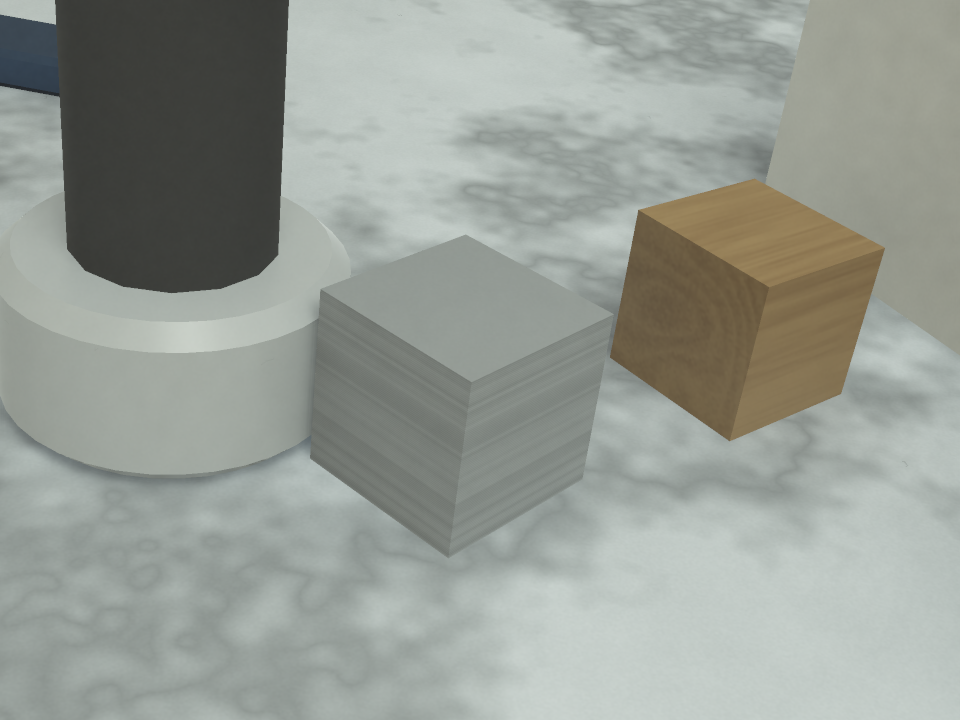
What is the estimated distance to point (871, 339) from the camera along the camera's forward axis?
344 millimetres

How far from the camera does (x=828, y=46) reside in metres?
0.364

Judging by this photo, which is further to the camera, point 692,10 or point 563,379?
point 692,10

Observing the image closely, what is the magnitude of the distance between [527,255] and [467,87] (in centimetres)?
11.7

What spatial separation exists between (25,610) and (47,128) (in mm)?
200

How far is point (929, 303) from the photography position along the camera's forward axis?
13.72 inches

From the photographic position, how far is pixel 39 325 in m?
0.249

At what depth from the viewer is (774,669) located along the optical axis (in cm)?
24.1

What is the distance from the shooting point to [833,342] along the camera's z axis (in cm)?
30.7

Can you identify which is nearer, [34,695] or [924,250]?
[34,695]

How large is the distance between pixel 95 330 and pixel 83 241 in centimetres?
2.0

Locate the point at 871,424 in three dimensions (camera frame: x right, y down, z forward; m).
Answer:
(0.088, 0.014, 0.311)

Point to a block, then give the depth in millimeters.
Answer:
(456, 389), 238 millimeters

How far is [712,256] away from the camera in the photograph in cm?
28.9

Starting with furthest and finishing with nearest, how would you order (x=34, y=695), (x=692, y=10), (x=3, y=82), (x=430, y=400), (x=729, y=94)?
(x=692, y=10) → (x=729, y=94) → (x=3, y=82) → (x=430, y=400) → (x=34, y=695)

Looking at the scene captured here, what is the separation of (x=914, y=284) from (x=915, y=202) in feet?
0.068

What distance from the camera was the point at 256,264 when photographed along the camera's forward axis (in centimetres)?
26.4

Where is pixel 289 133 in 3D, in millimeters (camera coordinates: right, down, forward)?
(-56, -67, 410)
